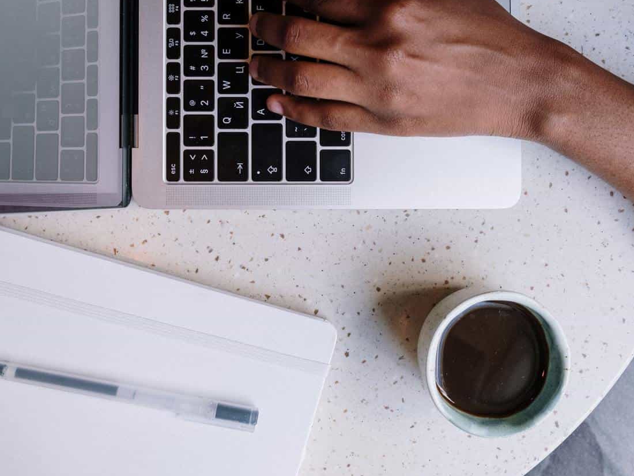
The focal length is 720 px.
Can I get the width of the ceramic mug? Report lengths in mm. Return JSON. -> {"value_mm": 78}
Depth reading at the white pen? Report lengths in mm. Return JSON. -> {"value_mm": 393}
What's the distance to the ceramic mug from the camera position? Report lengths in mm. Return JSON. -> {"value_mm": 370}
